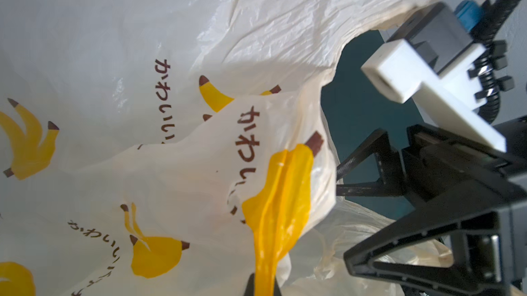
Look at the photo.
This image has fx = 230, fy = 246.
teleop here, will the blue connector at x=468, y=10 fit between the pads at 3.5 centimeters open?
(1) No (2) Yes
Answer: (2) Yes
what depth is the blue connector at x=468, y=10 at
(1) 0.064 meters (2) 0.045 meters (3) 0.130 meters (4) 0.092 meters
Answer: (3) 0.130 meters
